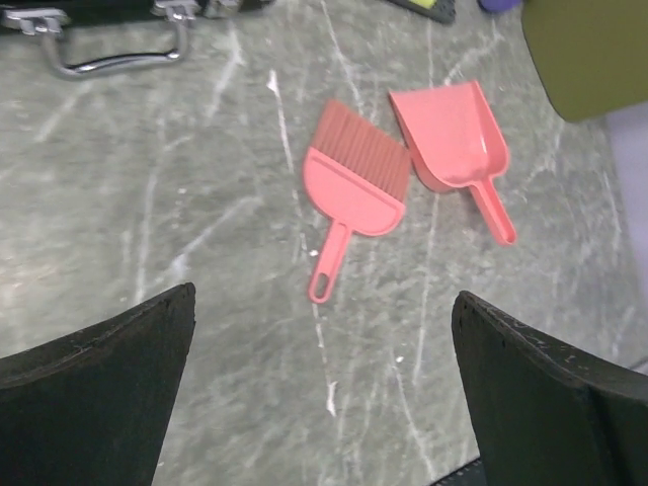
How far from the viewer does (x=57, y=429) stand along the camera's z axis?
8.2cm

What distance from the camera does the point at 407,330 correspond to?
451mm

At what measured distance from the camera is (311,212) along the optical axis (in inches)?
16.28

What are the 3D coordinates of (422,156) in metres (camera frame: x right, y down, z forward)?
(0.105, -0.092, 0.463)

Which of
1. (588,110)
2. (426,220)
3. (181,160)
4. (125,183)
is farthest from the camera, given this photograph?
(588,110)

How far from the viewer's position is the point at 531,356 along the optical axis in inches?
3.44

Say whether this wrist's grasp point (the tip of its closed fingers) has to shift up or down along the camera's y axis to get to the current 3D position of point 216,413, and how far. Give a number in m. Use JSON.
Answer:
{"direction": "down", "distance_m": 0.118}

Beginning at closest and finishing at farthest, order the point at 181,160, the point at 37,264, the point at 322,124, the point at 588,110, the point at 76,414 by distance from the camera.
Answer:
the point at 76,414, the point at 37,264, the point at 181,160, the point at 322,124, the point at 588,110

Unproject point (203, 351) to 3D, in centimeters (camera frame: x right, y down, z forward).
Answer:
(-9.6, 8.7, 35.1)

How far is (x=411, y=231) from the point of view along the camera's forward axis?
1.545ft

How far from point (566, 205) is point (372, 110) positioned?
349 mm

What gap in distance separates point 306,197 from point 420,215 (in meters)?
0.141

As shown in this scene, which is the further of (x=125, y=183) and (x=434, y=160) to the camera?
(x=434, y=160)

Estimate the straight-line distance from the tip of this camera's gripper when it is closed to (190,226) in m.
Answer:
0.238

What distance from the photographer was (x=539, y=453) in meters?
0.081

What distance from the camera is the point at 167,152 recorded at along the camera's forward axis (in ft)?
1.171

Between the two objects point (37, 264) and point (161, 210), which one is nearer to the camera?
point (37, 264)

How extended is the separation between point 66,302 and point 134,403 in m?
0.242

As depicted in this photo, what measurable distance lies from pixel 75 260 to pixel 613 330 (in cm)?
70.6

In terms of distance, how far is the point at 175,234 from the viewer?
35.2cm

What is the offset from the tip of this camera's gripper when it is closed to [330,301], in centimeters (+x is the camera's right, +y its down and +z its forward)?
(0.7, 3.6, 26.3)

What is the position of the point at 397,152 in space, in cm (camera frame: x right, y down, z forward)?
(7.9, -9.7, 46.7)

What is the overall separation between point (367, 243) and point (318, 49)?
0.202 metres

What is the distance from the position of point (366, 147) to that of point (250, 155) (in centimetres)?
12.3

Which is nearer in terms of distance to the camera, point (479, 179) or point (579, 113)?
point (479, 179)

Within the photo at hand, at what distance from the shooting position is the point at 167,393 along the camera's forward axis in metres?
0.129

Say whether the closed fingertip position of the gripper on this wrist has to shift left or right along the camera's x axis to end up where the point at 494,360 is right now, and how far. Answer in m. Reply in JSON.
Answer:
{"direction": "right", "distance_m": 0.042}
